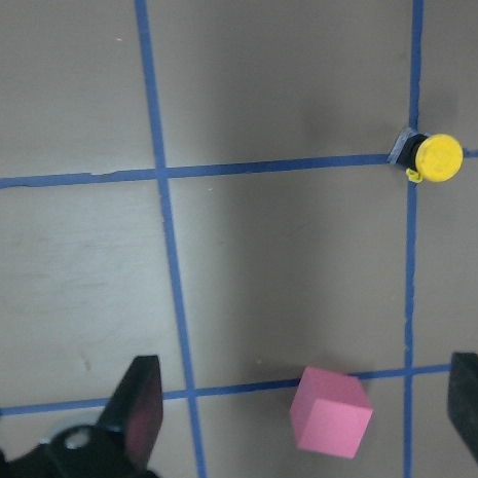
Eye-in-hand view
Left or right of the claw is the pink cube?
right
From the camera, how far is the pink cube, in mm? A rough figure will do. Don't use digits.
four hundred sixty-three millimetres
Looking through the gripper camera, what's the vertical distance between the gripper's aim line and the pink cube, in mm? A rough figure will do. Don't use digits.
down: one hundred eighty-two millimetres
